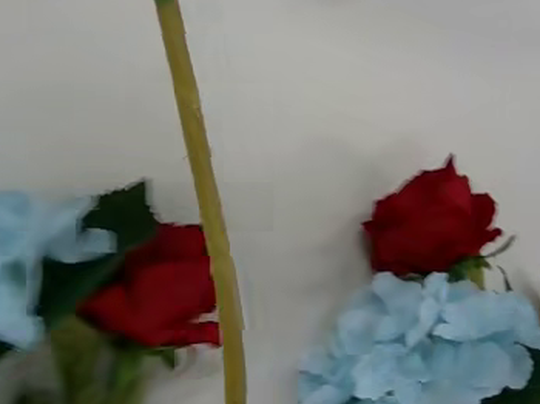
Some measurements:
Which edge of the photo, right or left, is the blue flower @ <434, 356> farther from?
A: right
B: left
B
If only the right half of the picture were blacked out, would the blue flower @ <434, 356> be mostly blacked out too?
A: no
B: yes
B
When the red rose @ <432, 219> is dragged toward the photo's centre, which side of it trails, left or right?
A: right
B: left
A
